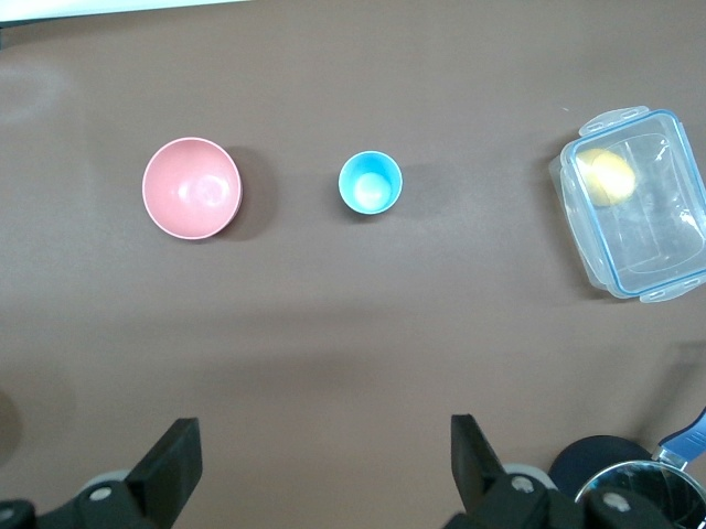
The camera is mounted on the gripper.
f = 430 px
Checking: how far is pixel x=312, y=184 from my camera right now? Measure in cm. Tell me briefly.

Looks like 60.1 centimeters.

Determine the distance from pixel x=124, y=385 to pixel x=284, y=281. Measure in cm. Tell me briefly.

Straight line: 28.9 centimeters.

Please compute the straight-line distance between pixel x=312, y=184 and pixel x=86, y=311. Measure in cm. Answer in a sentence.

I'd say 38.8 centimeters.

